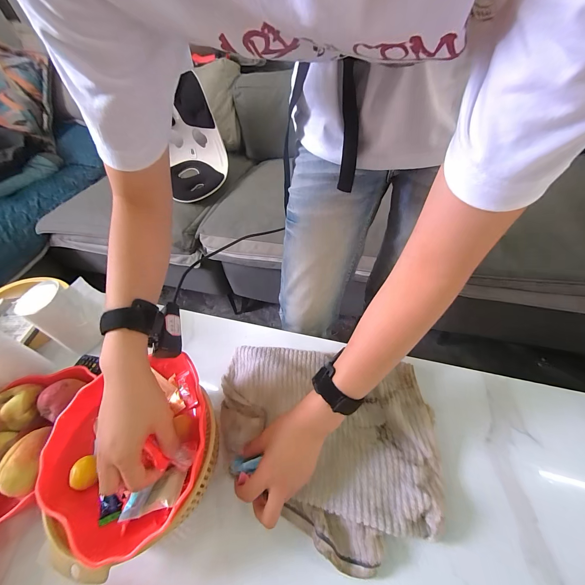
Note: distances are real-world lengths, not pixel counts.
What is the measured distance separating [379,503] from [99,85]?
0.491 m

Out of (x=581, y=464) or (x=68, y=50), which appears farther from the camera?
(x=581, y=464)

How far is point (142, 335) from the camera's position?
0.954ft

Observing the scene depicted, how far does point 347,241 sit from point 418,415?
0.286 meters

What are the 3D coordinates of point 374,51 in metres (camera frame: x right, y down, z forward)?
(0.054, -0.159, 0.175)

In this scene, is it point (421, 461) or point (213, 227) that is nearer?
point (421, 461)

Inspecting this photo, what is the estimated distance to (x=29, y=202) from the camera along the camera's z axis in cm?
112.4

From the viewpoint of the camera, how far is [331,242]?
17.48 inches

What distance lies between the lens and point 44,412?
0.388 meters

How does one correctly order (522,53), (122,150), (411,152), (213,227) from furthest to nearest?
1. (213,227)
2. (411,152)
3. (122,150)
4. (522,53)

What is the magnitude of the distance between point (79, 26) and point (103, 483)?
0.380 metres

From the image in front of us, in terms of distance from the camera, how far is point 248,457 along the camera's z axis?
0.332m

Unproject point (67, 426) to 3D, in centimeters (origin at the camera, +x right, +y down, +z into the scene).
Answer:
(-29.2, 17.4, 33.4)

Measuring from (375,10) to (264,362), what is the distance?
40.3cm

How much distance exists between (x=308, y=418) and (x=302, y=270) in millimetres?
246

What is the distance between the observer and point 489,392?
1.287 feet

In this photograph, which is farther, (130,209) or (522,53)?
(130,209)

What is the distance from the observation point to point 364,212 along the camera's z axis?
443mm

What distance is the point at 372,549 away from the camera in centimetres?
27.8

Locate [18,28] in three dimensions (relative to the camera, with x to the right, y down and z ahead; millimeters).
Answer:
(-1384, -1333, 1314)

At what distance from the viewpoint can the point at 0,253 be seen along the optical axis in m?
0.990

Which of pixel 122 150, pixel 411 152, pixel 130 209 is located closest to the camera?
pixel 122 150

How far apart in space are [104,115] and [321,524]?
0.468 m
